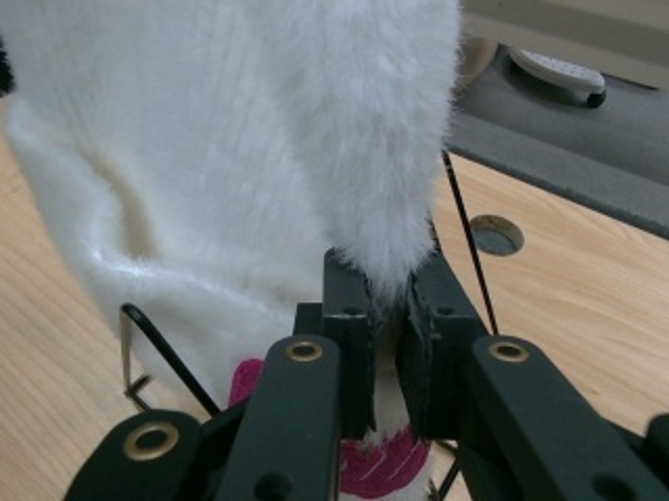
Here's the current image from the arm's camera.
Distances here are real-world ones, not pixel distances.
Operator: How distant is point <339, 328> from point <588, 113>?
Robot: Estimated: 1.839 m.
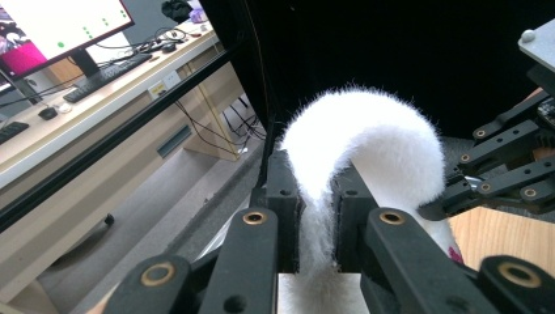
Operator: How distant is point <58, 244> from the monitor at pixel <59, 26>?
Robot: Estimated: 0.946 m.
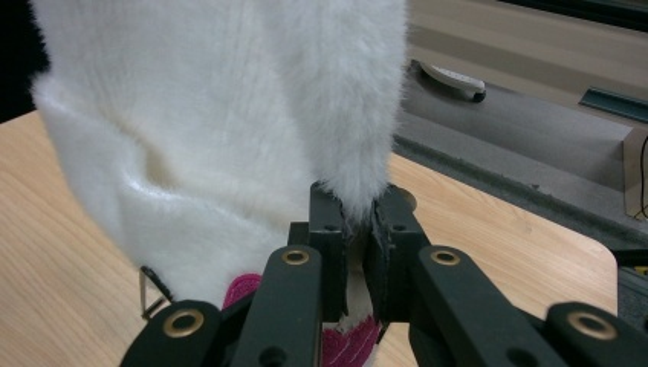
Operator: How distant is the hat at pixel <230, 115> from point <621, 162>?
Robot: Estimated: 1.875 m.
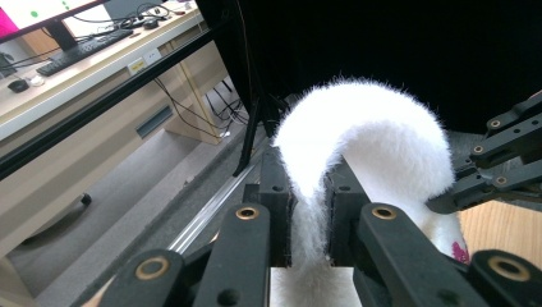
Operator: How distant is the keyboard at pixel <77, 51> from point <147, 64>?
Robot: Estimated: 0.333 m.
